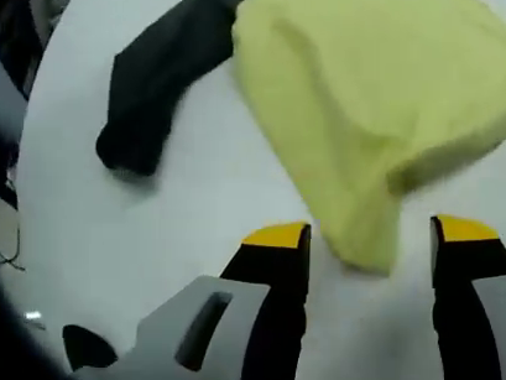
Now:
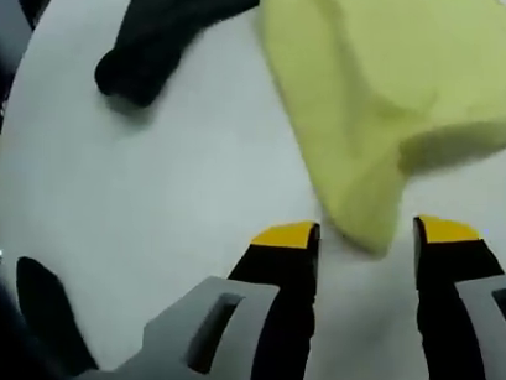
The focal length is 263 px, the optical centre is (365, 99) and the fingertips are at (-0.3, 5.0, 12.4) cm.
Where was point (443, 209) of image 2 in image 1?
[452, 211]
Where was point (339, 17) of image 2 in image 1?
[312, 53]
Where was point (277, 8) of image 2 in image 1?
[251, 54]
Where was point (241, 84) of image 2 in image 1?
[231, 139]
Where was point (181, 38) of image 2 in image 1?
[167, 103]
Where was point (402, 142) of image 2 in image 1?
[388, 173]
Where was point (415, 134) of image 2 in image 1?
[398, 163]
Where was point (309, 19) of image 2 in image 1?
[283, 61]
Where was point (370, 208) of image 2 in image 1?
[369, 234]
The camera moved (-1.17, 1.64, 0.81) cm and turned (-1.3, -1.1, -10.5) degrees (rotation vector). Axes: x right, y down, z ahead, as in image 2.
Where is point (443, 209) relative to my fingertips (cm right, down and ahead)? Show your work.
Match in image 1: (452, 211)
Lens distortion: too large to triangulate
Depth ~ 14.7 cm
Right of the camera ~ 4.8 cm
Down from the camera ~ 6.8 cm
Offset = (right, down, depth) - fingertips = (4.8, 6.8, 14.7) - (-0.3, 5.0, 12.4) = (5.1, 1.8, 2.3) cm
Would the fingertips close on that exact spot? no
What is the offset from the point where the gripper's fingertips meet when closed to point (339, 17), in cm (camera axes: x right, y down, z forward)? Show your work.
Match in image 1: (312, 53)
Lens distortion: too large to triangulate
Depth ~ 21.1 cm
Right of the camera ~ -2.1 cm
Down from the camera ~ -6.8 cm
Offset = (right, down, depth) - fingertips = (-2.1, -6.8, 21.1) - (-0.3, 5.0, 12.4) = (-1.8, -11.8, 8.7) cm
Would the fingertips close on that exact spot? no
